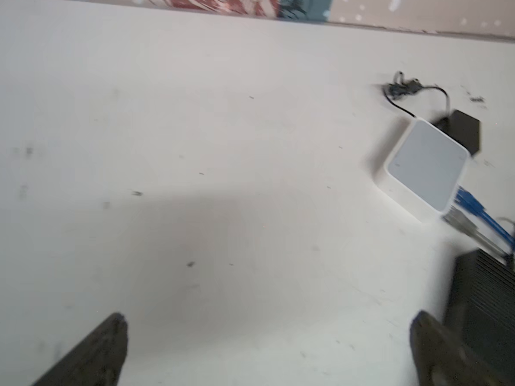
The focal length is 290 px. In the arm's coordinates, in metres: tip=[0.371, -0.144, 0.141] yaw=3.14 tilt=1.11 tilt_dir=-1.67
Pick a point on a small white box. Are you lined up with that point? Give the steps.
Small white box: at (420, 173)
Going straight down, the gripper lands at: (225, 359)
Offset right in the picture ≈ 0.180 m
Offset up in the picture ≈ 0.145 m
Picture right, in the arm's axes = (cos(yaw), sin(yaw)) = (cos(3.14), sin(3.14)) = (-1.000, 0.002)
Picture up, in the arm's axes = (-sin(yaw), cos(yaw)) = (-0.002, -1.000)
Move = offset right · picture right + offset up · picture up = 0.180 · (-1.000, 0.002) + 0.145 · (-0.002, -1.000) = (-0.180, -0.145) m
New position = tip + move = (0.371, -0.144) + (-0.180, -0.145) = (0.191, -0.289) m
Length of the move = √((-0.180)² + (-0.145)²) = 0.231 m
Lined up (within 0.02 m)? 0.231 ≥ 0.02, so no
